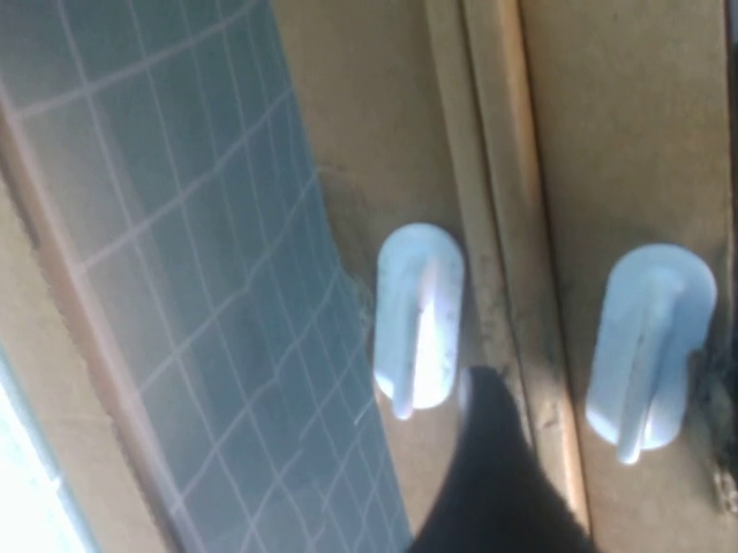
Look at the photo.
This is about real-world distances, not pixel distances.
| dist the spot at (695, 228) to the spot at (371, 247) | 2.1 in |
| dist the spot at (105, 425) to the spot at (424, 70) | 5.0 in |
| dist the spot at (550, 277) to the spot at (20, 418) | 5.8 in |
| camera range to the spot at (371, 247) | 5.2 in |
| the spot at (105, 425) z distance from camera | 7.3 in |
| the spot at (20, 418)-the spot at (424, 70) closer to camera | the spot at (424, 70) |
| camera range to the spot at (443, 455) | 5.8 in |
| sensor-to-spot at (550, 277) distance | 4.8 in |
